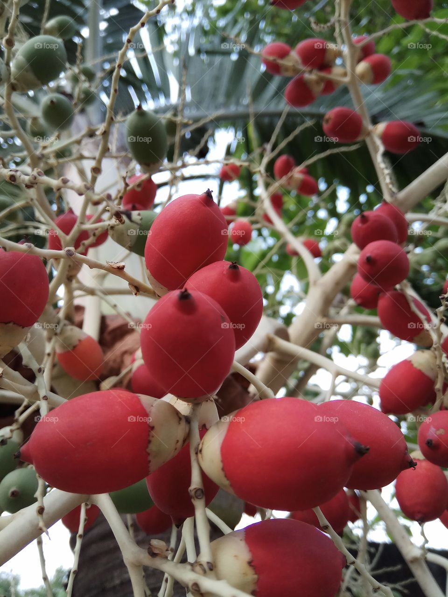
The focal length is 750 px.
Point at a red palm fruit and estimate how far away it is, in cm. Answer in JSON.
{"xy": [104, 441], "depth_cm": 20.3}
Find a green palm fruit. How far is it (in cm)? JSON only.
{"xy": [146, 138], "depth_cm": 33.5}
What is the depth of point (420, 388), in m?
0.310
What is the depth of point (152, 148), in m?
0.339
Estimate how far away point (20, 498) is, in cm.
27.7
